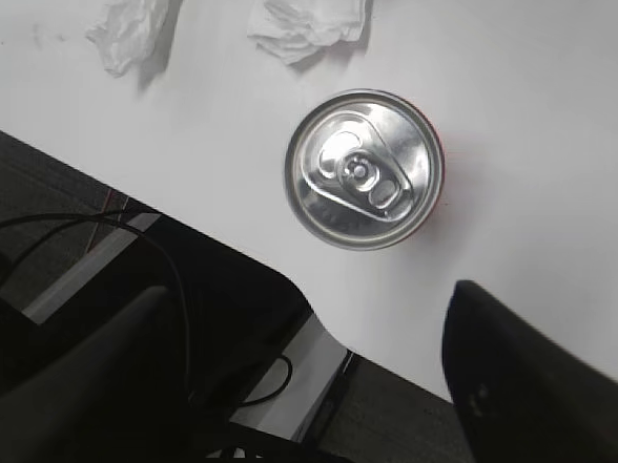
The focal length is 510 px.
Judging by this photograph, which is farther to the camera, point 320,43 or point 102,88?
point 102,88

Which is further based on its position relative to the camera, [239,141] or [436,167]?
[239,141]

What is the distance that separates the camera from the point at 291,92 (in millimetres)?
318

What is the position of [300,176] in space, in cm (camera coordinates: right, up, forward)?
(-0.3, 1.9, 17.6)

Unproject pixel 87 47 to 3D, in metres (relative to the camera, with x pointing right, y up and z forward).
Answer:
(-0.149, 0.124, 0.349)

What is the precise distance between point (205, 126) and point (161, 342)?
0.245 metres

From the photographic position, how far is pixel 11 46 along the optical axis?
0.364 metres

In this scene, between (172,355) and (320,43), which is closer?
(172,355)

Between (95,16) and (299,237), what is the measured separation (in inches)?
7.90

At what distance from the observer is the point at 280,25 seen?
0.303 m

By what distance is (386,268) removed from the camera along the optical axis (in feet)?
1.054

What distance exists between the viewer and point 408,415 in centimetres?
103.9

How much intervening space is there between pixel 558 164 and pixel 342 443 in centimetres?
92.3

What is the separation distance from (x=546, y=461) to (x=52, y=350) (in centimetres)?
56.8

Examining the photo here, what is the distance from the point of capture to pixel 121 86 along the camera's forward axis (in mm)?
347

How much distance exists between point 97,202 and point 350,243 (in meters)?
1.164

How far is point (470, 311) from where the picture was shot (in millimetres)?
103

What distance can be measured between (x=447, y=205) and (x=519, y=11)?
11.4 centimetres

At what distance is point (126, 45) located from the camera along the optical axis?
320mm

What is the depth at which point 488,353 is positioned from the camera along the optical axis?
0.096 metres

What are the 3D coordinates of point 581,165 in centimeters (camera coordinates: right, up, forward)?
(15.2, 3.7, 28.6)

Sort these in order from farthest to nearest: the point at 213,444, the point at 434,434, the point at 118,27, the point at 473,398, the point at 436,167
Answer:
the point at 434,434
the point at 213,444
the point at 118,27
the point at 436,167
the point at 473,398

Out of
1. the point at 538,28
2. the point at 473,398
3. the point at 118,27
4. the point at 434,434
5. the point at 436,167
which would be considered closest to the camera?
the point at 473,398
